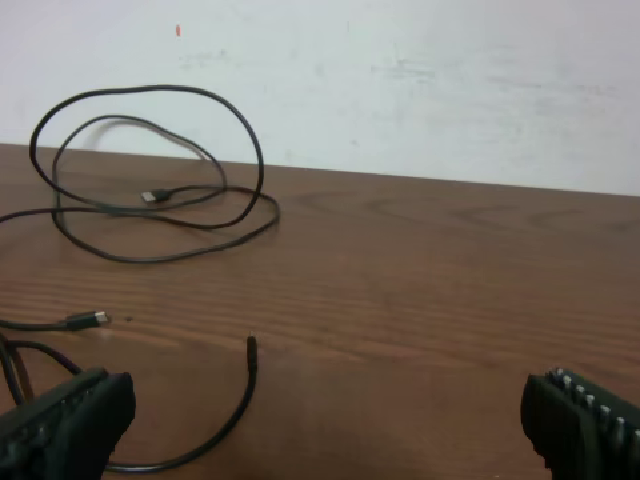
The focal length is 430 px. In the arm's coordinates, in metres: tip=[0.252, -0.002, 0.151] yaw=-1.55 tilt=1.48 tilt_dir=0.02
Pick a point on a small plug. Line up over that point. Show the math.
Small plug: at (83, 320)
Spot straight below the gripper: below the picture
Gap right in the picture ≈ -0.173 m
Gap up in the picture ≈ 0.180 m
Picture right, in the arm's axes = (cos(yaw), sin(yaw)) = (cos(-1.55), sin(-1.55)) = (0.021, -1.000)
Picture up, in the arm's axes = (-sin(yaw), cos(yaw)) = (1.000, 0.021)
Move = gap right × picture right + gap up × picture up = -0.173 × (0.021, -1.000) + 0.180 × (1.000, 0.021) = (0.176, 0.177) m
New position = tip + move = (0.252, -0.002) + (0.176, 0.177) = (0.428, 0.175) m
Distance to move = √(0.176² + 0.177²) = 0.250 m
Lined up already (within 0.02 m)? 0.250 ≥ 0.02, so no
